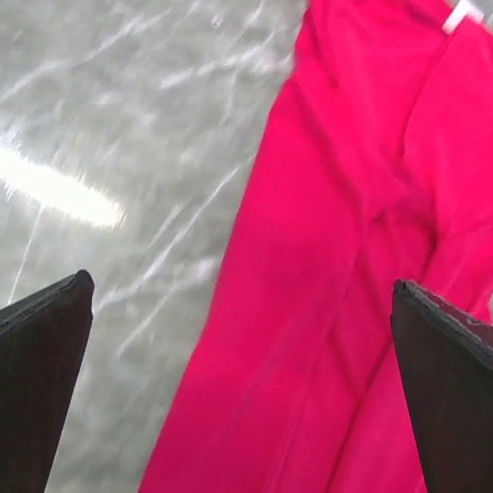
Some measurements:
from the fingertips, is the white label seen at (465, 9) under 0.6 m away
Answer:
Yes.
